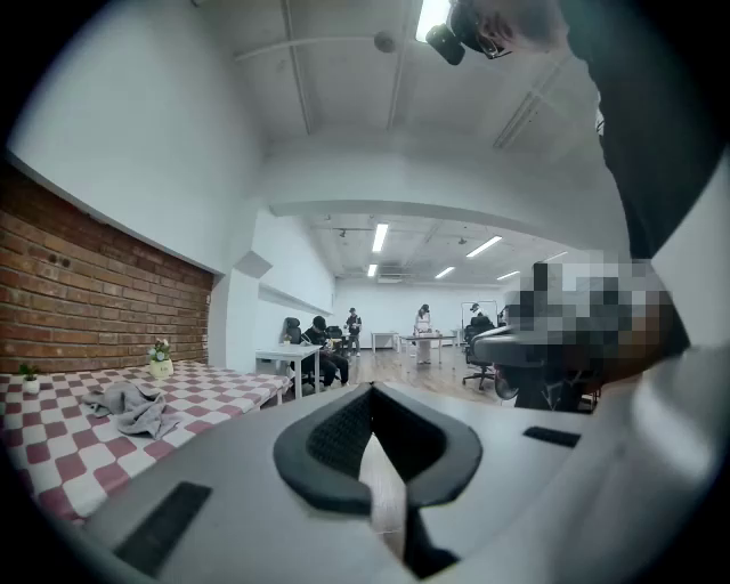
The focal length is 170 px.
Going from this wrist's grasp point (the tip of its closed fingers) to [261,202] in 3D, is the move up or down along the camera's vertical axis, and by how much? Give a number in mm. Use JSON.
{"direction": "up", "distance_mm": 889}

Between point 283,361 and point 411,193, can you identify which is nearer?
point 411,193

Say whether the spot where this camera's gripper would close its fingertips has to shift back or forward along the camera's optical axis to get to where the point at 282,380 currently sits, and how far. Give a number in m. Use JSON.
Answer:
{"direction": "forward", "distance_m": 0.700}

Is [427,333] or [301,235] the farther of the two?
[427,333]

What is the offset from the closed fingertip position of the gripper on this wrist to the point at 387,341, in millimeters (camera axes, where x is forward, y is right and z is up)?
(5311, 595, -1420)

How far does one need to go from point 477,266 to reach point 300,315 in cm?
524.5

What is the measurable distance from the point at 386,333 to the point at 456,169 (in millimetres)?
4522

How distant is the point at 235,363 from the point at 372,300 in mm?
4362

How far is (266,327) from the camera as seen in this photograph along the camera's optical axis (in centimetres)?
206.1

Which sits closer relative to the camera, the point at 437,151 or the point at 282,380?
the point at 282,380

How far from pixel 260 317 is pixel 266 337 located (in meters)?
0.294

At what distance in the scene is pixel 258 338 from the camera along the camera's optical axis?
185.4cm

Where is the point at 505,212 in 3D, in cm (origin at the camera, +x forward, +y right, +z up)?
(153.8, 156.1, 95.0)

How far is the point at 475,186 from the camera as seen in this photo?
1.555 metres

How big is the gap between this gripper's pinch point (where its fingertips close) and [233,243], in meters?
1.642

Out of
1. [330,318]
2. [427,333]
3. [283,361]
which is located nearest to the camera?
[283,361]

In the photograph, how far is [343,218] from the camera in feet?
10.573

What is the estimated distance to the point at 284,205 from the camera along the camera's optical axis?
1.447 m

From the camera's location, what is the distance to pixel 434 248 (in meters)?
4.217

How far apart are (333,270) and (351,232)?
6.345ft

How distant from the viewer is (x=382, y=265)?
5311mm

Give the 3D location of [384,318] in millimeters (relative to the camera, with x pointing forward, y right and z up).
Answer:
(5257, 507, -706)

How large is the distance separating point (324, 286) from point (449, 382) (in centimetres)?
376.6

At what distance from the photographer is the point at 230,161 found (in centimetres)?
98.9

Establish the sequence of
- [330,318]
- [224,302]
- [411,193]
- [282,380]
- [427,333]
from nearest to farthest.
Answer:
[282,380], [224,302], [411,193], [427,333], [330,318]

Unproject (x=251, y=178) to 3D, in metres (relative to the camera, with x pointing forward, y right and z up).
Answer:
(1.328, -1.170, 1.179)

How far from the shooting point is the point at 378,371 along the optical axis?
3638 millimetres
